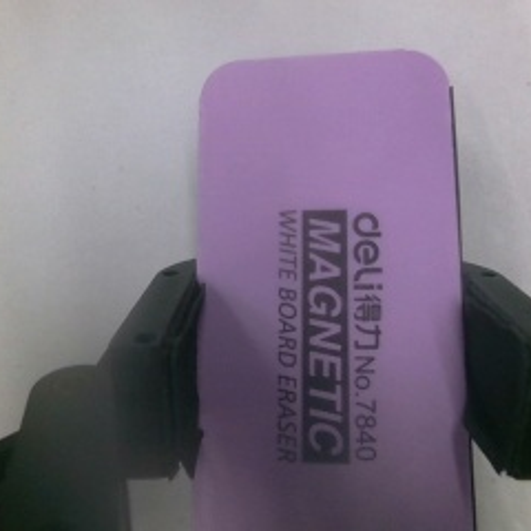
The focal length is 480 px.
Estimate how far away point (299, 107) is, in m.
0.083
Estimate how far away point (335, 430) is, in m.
0.075
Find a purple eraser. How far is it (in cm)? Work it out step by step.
Pixel: (335, 452)
Endpoints: (206, 290), (459, 290)
Span in pixels = 459 - 206 = 253 px
Physical span ≈ 4.1 cm
Depth = focal length · physical span / span in pixels = 480 · 4.1 / 253 = 7.8 cm
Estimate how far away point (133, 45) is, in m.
0.144
